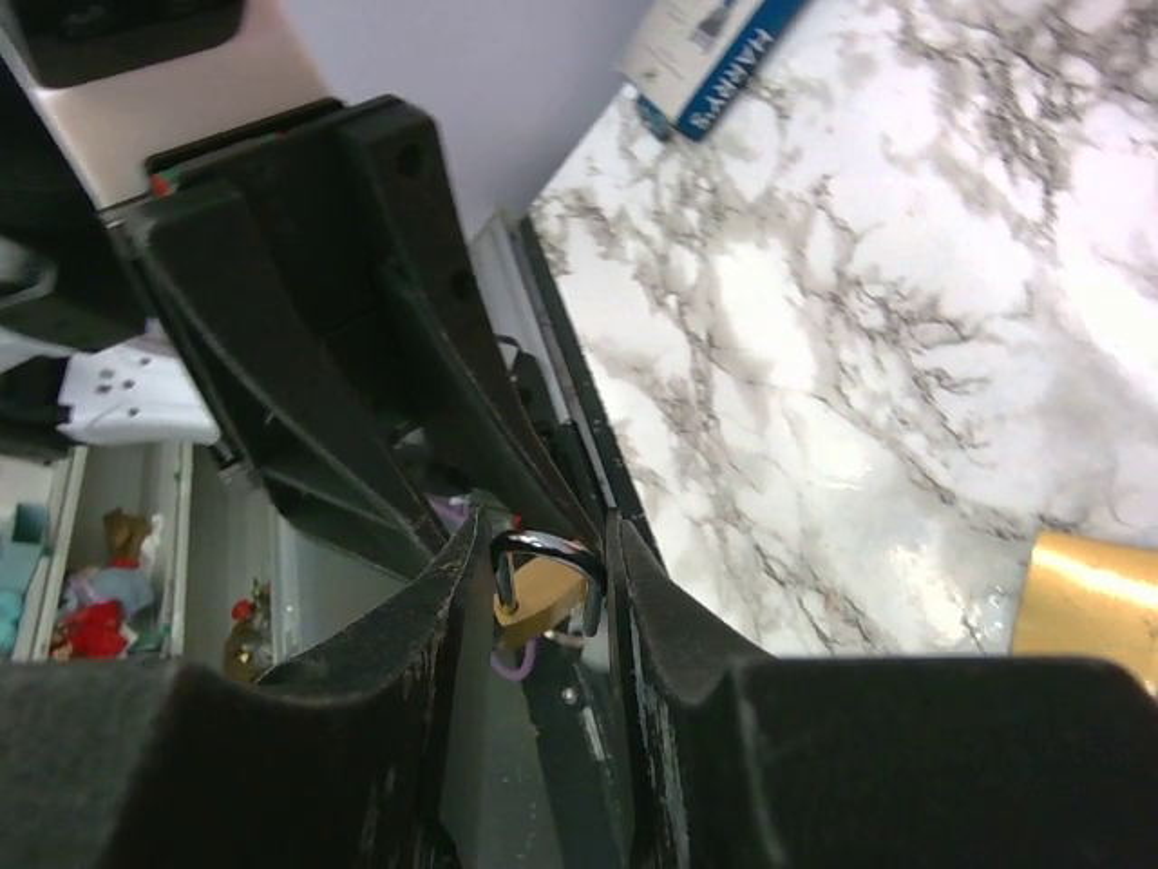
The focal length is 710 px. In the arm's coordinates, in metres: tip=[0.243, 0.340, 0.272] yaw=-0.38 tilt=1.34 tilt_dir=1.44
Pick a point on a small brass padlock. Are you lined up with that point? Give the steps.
Small brass padlock: at (549, 587)
Spot straight below the gripper: (985, 620)
Gap right in the image: about -0.028 m
Gap up in the image: about -0.006 m (as if seen from straight overhead; perspective puts the point's pixel above the landing spot)
Image right, in the arm's axes = (cos(yaw), sin(yaw)) = (cos(-0.38), sin(-0.38)) = (0.929, -0.371)
Image up, in the arm's axes = (-sin(yaw), cos(yaw)) = (0.371, 0.929)
Move = gap right * image right + gap up * image up = -0.028 * (0.929, -0.371) + (-0.006) * (0.371, 0.929) = (-0.028, 0.005) m
New position = tip + move = (0.243, 0.340) + (-0.028, 0.005) = (0.215, 0.345) m
Length of the move = sqrt((-0.028)^2 + 0.005^2) = 0.028 m
Lined up (within 0.02 m)? 0.028 >= 0.02, so no
